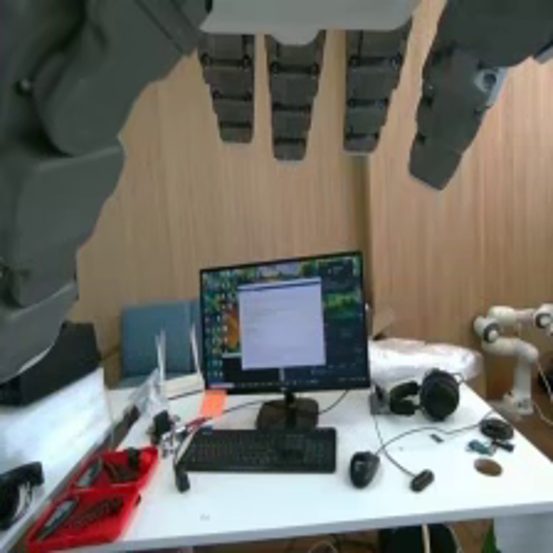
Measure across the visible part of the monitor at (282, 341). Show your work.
Actual size ≈ 53.8 cm
Endpoints: (204, 347), (366, 335)
Apparent size = √((366 - 204)² + (347 - 335)²) = 162 px
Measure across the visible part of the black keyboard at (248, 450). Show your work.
Actual size ≈ 43.5 cm
Endpoints: (186, 449), (334, 452)
Apparent size = √((334 - 186)² + (452 - 449)²) = 148 px
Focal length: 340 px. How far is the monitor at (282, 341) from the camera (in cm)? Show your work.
Depth = focal length · actual size / apparent size = 340 · 53.8 / 162 = 112.9 cm
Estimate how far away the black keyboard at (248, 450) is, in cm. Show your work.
Depth = focal length · actual size / apparent size = 340 · 43.5 / 148 = 99.9 cm
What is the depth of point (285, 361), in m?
1.100
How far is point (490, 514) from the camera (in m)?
0.719
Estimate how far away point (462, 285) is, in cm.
264.1
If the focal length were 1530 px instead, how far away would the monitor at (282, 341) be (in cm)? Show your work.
Depth = focal length · actual size / apparent size = 1530 · 53.8 / 162 = 508.1 cm
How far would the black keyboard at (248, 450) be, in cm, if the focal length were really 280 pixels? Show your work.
Depth = focal length · actual size / apparent size = 280 · 43.5 / 148 = 82.3 cm
